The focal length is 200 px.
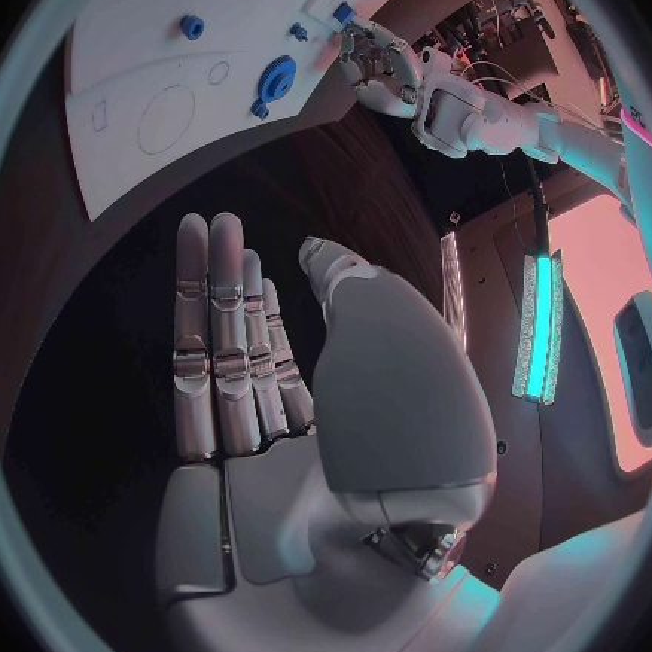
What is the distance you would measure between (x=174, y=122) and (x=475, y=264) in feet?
9.449

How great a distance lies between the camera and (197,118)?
0.471 ft

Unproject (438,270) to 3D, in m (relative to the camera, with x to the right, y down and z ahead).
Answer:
(1.469, -0.575, 2.338)

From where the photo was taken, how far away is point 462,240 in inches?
96.21

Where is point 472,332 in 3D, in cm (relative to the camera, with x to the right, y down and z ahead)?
(154.0, 6.9, 178.0)

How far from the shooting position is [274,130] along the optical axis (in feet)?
1.038

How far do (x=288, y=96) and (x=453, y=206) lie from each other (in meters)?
3.231

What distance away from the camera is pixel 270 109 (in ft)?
0.798

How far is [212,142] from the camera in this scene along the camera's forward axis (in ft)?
0.646

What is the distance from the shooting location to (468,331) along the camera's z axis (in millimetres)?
1836

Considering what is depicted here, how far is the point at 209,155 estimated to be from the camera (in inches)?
8.53

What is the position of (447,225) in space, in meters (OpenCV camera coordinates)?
(1.942, -1.271, 2.699)

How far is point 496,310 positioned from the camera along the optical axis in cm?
163.3

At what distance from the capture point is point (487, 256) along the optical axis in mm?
1969
